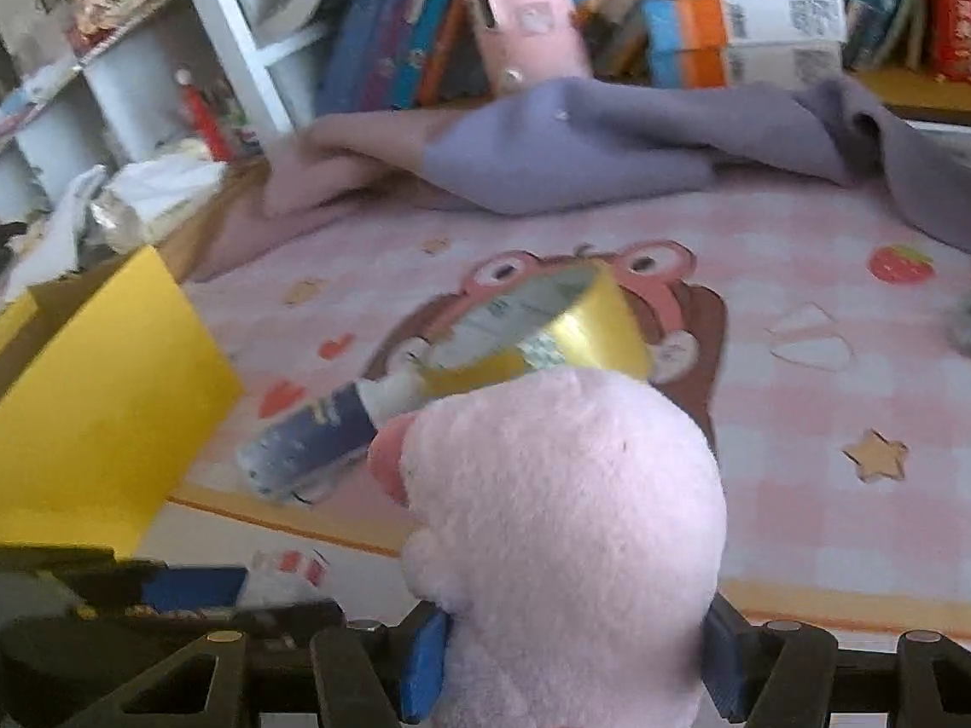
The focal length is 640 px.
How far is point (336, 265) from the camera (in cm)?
45.6
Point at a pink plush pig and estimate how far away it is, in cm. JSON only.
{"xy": [566, 495], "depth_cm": 11.5}
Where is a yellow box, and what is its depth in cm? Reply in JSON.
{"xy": [82, 407], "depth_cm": 26.1}
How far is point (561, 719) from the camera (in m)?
0.112
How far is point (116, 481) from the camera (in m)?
0.285
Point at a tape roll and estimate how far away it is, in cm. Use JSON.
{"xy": [571, 314], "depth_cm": 22.5}
